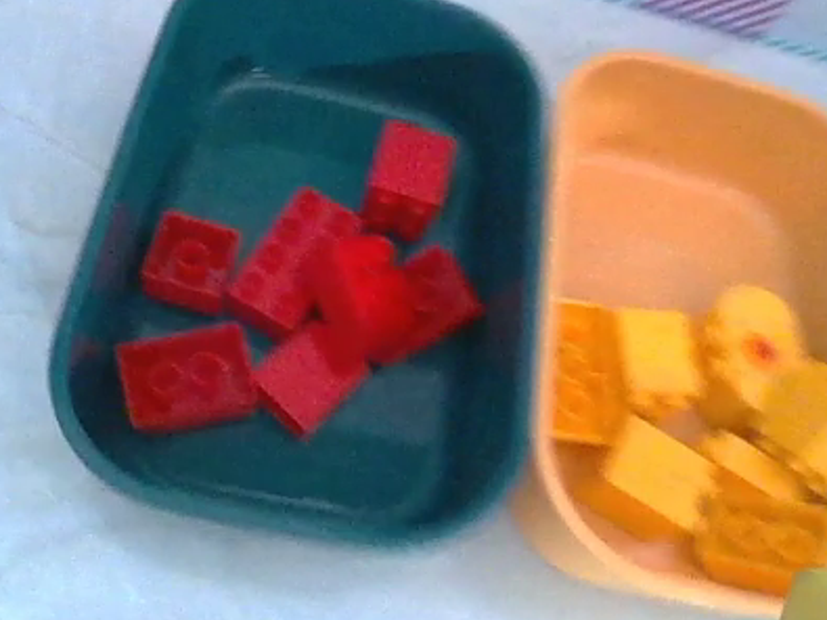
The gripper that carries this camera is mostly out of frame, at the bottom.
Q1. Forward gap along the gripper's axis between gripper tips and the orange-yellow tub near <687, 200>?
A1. Close to 13.6 inches.

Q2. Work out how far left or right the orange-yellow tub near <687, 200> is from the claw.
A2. Estimate: 6.8 inches to the right.

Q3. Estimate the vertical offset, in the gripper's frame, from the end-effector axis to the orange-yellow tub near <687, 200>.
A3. Move 2.6 inches down.

